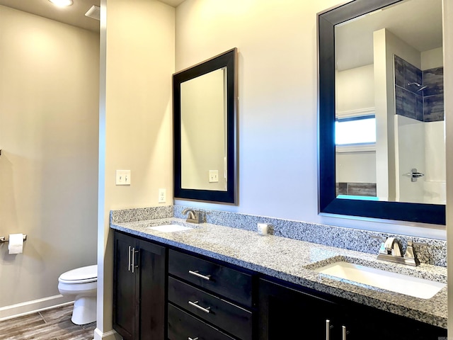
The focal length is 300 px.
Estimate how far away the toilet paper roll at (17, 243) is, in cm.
256.4
